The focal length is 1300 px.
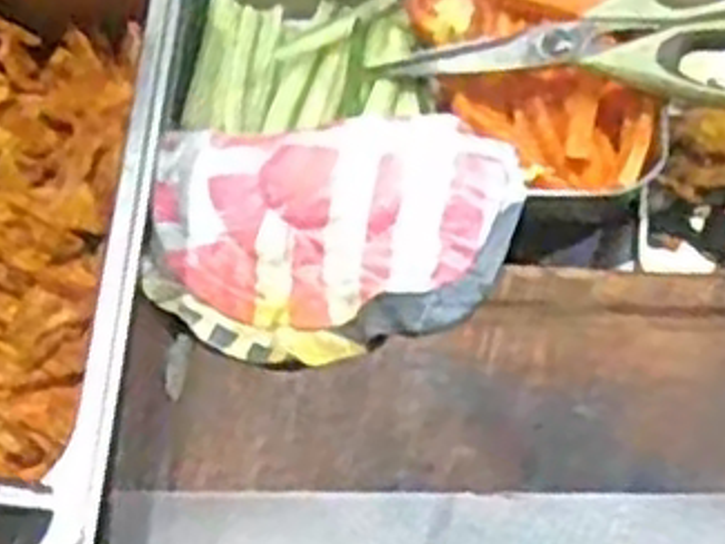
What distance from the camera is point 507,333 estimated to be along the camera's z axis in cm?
54.8

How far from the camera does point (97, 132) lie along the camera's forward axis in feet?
1.946

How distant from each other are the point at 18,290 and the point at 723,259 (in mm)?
312

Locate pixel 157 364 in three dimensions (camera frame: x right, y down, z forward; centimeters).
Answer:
(-8.7, 3.9, 55.1)

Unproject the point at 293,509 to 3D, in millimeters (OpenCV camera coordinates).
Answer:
(-28, 95, 518)

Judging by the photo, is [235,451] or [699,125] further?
[699,125]

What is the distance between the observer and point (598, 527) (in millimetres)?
508

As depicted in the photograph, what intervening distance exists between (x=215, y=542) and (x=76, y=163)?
0.188 meters

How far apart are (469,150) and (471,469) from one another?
0.479 ft

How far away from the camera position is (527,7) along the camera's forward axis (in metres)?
0.660

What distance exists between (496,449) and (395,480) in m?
0.043

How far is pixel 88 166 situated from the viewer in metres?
0.586

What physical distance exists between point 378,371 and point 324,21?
0.642ft

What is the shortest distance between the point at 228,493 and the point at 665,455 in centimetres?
17.6

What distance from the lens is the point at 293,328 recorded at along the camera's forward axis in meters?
0.551

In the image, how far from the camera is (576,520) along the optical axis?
0.510 meters

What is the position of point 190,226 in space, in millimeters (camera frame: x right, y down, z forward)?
(-75, -20, 571)

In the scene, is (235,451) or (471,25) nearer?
(235,451)

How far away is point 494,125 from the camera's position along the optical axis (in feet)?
2.050

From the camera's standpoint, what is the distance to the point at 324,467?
52.8cm

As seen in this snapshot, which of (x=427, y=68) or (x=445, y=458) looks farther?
(x=427, y=68)
